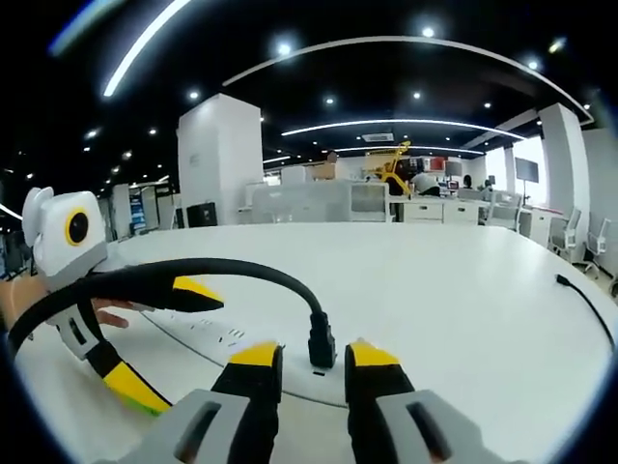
> Of the surface at (x=172, y=176) and the surface at (x=317, y=101), which one is farther from the camera?
A: the surface at (x=317, y=101)
B: the surface at (x=172, y=176)
A
> Give the depth of the surface at (x=327, y=82) relative to the camera.
A: 0.4 meters
B: 0.7 meters
C: 2.6 meters
D: 1.3 meters
C
> the surface at (x=436, y=327) further from lens than the surface at (x=354, y=268)
A: Yes
B: No
B
> From the camera's point of view, which is nearer: the surface at (x=402, y=289) or the surface at (x=190, y=202)?
A: the surface at (x=402, y=289)
B: the surface at (x=190, y=202)
A
> how far between the surface at (x=190, y=202) and the surface at (x=402, y=289)
A: 0.4 meters
B: 3.2 meters
C: 0.8 meters
D: 1.6 meters
B
